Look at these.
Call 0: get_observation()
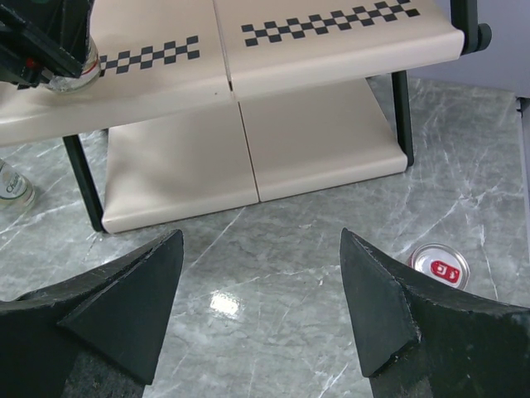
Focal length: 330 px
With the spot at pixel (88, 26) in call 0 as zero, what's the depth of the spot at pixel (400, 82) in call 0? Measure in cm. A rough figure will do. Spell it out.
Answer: Twenty centimetres.
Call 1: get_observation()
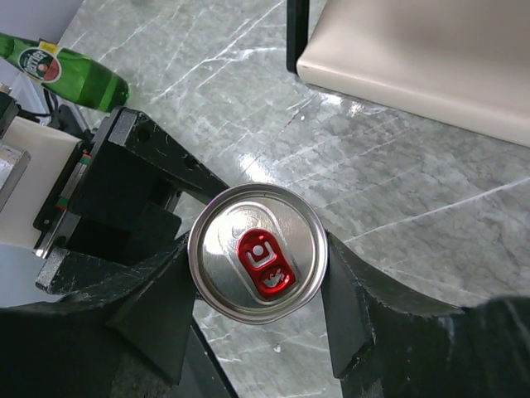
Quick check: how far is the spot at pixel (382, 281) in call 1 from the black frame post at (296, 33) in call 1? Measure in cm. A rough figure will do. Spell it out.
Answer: Thirty centimetres.
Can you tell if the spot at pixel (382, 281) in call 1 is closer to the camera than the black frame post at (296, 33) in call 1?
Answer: Yes.
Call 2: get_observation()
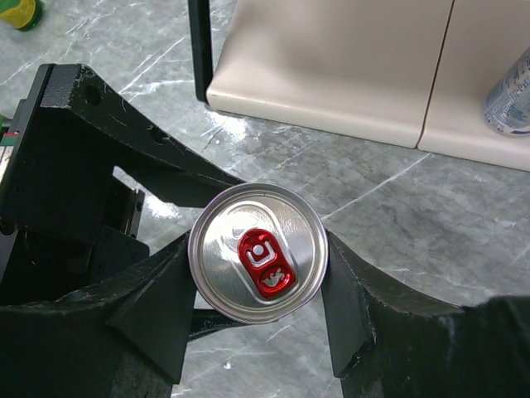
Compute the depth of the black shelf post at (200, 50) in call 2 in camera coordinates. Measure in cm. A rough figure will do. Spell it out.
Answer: Thirty-four centimetres.
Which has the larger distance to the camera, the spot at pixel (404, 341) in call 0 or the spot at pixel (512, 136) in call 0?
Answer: The spot at pixel (512, 136) in call 0.
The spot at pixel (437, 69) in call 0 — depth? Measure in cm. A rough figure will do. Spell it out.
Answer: Fifty-nine centimetres.
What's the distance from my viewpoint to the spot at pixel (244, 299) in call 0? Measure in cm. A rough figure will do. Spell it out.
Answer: Forty-three centimetres.
